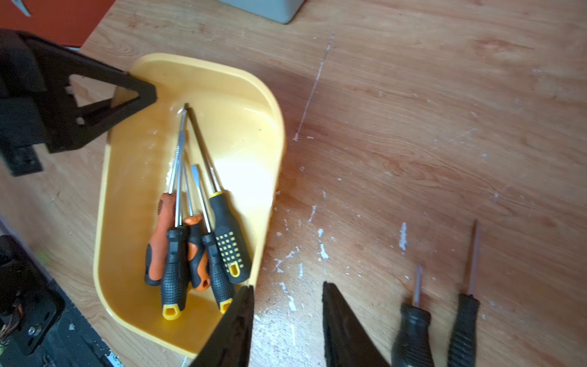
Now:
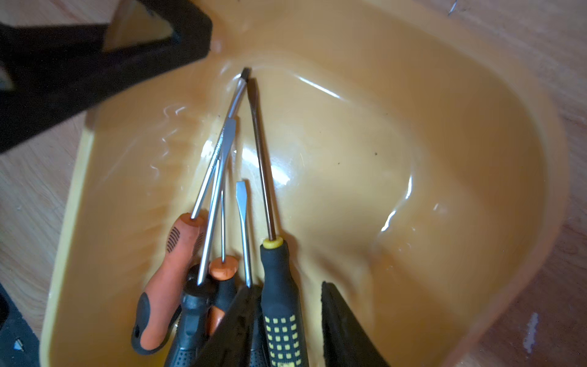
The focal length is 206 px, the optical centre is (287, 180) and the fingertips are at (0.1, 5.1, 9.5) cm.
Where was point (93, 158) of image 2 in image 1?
[111, 160]
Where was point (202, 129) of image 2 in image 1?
[168, 141]
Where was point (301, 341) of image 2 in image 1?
[242, 249]
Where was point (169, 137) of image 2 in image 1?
[152, 148]
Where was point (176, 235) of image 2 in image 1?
[161, 203]
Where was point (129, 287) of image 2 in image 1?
[140, 245]
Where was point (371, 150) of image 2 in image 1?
[257, 128]
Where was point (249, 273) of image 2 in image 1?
[208, 222]
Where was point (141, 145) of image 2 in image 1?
[138, 153]
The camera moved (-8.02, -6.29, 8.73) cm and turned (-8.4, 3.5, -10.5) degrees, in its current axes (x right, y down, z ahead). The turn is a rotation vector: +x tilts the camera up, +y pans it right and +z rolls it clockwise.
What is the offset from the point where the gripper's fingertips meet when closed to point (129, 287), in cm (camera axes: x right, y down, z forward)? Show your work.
In image 1: (140, 245)
Lens distortion: small
With the camera's turn undone = (140, 245) rotated by (8.4, -3.5, 10.5) degrees = (117, 186)
Shift in y = 186 - 287 = -101 px
Pixels from centre = 186 - 180 = 6 px
Depth = (focal length × move down - pixels from centre × move ahead) / shift = (206 × (-6.29) - 6 × 8.73) / (-101) = (-1295.74 - 52.38) / (-101) = -1348.12 / (-101) = 13.3 cm
Right of the camera ≈ -10.2 cm
Down from the camera ≈ 6.5 cm
Offset = (right, down, depth) - fingertips = (-10.2, 6.5, 13.3) - (0.1, 5.1, 9.5) = (-10.3, 1.4, 3.8) cm
Would the fingertips close on that exact spot? no
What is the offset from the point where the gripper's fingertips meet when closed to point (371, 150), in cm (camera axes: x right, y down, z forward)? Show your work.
In image 1: (257, 128)
Lens distortion: small
With the camera's turn undone = (257, 128) rotated by (8.4, -3.5, 10.5) degrees = (256, 88)
Shift in x = 256 - 371 = -115 px
Pixels from centre = 256 - 287 = -31 px
Depth = (focal length × move right - pixels from centre × move ahead) / shift = (206 × (-8.02) - (-31) × 8.73) / (-115) = (-1652.12 - (-270.63)) / (-115) = -1381.49 / (-115) = 12.0 cm
Right of the camera ≈ 4.8 cm
Down from the camera ≈ -1.6 cm
Offset = (right, down, depth) - fingertips = (4.8, -1.6, 12.0) - (0.1, 5.1, 9.5) = (4.7, -6.7, 2.5) cm
Would the fingertips close on that exact spot? no
